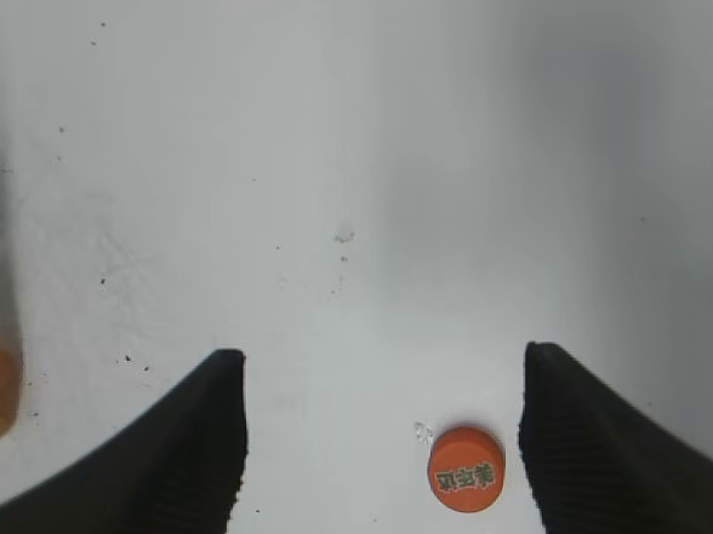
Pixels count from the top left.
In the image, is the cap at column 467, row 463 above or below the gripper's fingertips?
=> Below.
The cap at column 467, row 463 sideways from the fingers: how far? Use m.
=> Right: 0.032 m.
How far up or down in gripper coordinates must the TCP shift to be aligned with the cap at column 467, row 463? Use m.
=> Down: 0.086 m.
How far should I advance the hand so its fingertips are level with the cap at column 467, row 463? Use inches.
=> 2.9 in.
